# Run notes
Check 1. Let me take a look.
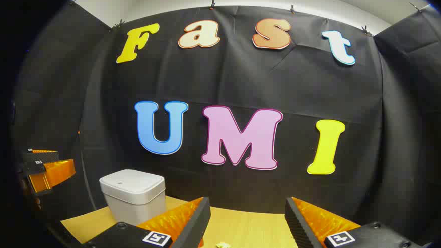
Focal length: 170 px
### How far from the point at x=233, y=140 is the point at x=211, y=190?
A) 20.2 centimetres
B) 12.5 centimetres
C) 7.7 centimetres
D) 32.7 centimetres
D

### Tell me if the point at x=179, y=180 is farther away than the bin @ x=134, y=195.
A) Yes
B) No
A

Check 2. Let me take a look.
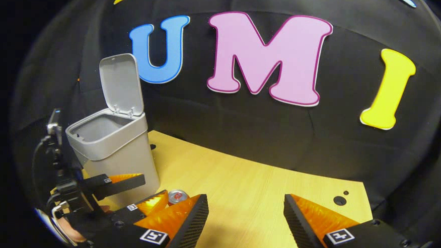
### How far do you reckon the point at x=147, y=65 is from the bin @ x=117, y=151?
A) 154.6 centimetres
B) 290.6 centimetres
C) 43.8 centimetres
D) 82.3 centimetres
C

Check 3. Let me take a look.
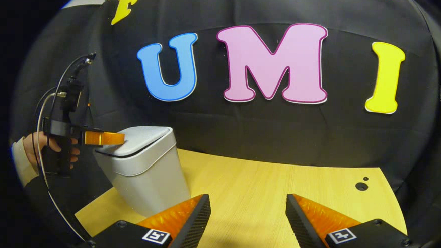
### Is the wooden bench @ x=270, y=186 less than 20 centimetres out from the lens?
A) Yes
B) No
B

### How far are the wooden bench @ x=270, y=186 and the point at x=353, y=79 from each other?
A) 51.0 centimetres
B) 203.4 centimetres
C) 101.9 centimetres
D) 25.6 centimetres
A

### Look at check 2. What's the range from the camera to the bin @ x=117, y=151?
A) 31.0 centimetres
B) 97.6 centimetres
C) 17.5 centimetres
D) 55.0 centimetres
A

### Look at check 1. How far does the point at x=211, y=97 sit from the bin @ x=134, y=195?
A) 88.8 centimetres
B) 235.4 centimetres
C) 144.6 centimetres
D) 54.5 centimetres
D

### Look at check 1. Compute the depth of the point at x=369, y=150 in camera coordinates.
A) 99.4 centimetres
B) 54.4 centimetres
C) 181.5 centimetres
B

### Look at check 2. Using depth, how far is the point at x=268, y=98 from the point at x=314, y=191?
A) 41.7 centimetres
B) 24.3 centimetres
A

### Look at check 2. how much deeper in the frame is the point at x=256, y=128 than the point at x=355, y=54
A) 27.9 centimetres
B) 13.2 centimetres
A

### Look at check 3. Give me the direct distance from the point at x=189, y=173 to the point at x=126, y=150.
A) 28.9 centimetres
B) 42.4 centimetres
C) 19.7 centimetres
B

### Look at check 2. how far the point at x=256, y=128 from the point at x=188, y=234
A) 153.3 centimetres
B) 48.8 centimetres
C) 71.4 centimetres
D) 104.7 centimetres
B

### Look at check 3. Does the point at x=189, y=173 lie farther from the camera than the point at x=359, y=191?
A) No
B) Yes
B

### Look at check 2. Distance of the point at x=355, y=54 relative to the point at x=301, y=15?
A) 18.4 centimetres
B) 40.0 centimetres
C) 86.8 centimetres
A

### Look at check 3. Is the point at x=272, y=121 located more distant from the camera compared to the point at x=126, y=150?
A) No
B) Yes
B

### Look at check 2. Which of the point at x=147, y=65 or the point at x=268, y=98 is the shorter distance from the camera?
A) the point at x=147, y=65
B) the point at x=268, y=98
B

